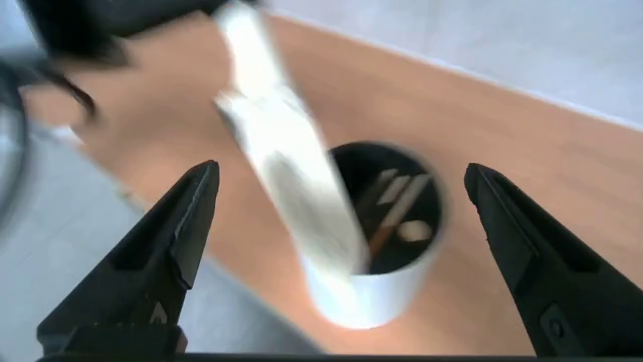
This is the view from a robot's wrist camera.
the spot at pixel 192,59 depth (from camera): 87.3 centimetres
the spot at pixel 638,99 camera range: 56.9 centimetres
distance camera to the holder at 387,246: 28.6 centimetres
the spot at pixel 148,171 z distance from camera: 64.9 centimetres
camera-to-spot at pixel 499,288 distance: 46.0 centimetres
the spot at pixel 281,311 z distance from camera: 46.9 centimetres
